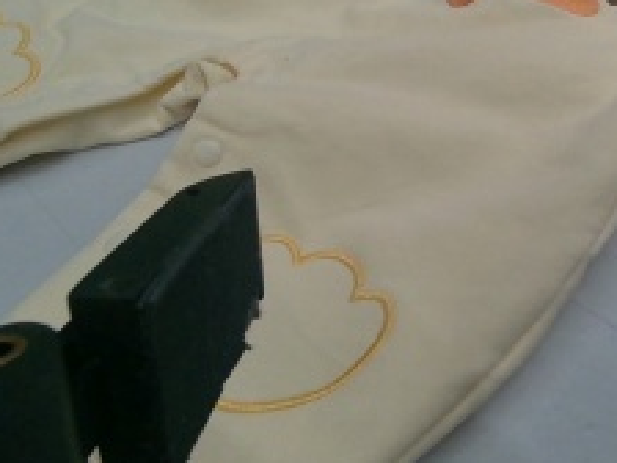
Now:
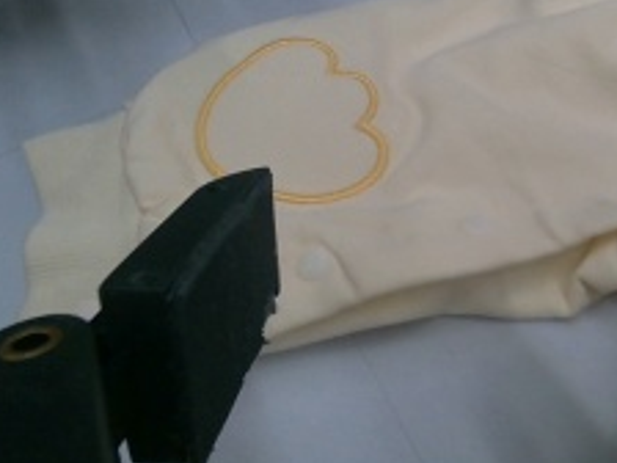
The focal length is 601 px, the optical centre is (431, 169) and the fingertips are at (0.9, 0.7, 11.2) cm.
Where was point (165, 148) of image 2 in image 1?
out of view
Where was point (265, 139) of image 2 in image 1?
out of view
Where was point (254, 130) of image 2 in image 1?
out of view
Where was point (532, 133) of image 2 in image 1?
[141, 36]
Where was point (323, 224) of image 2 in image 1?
out of view
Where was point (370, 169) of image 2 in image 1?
[26, 76]
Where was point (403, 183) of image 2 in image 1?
[49, 79]
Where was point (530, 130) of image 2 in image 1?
[139, 35]
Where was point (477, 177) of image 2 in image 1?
[100, 65]
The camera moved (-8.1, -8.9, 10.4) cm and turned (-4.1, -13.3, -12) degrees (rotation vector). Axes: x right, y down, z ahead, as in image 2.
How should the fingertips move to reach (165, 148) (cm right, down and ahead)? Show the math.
Same point in image 1: out of view, so can't triangulate
Depth by eye ≈ 18.0 cm
Right of the camera = (x − centre x) × depth / focal length = (165 − 431) × 18.0 / 601 = -8.0 cm
Down from the camera = (y − centre y) × depth / focal length = (148 − 169) × 18.0 / 601 = -0.6 cm
Offset = (right, down, depth) − fingertips = (-8.0, -0.6, 18.0) − (0.9, 0.7, 11.2) = (-8.9, -1.3, 6.8) cm
If I closed now, would that point be between the fingertips? no
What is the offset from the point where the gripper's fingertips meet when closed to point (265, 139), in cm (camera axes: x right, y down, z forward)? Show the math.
Same point in image 1: out of view, so can't triangulate
Depth by eye ≈ 18.5 cm
Right of the camera = (x − centre x) × depth / focal length = (265 − 431) × 18.5 / 601 = -5.1 cm
Down from the camera = (y − centre y) × depth / focal length = (139 − 169) × 18.5 / 601 = -0.9 cm
Offset = (right, down, depth) − fingertips = (-5.1, -0.9, 18.5) − (0.9, 0.7, 11.2) = (-6.0, -1.6, 7.3) cm
If I closed now, would that point be between the fingertips? no
